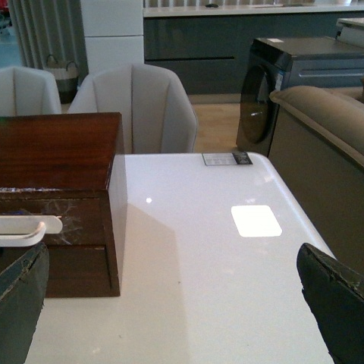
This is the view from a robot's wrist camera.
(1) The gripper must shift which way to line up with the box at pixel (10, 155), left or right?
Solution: Left, judging by the image.
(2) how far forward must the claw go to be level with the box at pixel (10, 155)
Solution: 0.338m in the pointing direction.
